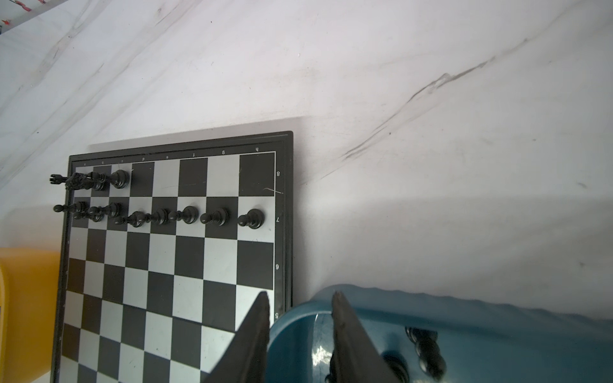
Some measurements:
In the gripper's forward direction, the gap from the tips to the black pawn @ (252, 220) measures 3.1 in.
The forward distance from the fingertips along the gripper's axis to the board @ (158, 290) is 3.4 in.
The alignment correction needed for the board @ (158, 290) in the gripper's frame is 5.4 in left and 3.9 in down.
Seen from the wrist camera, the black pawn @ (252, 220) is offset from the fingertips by 1.4 in left.
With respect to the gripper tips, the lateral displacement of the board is 5.4 in left.
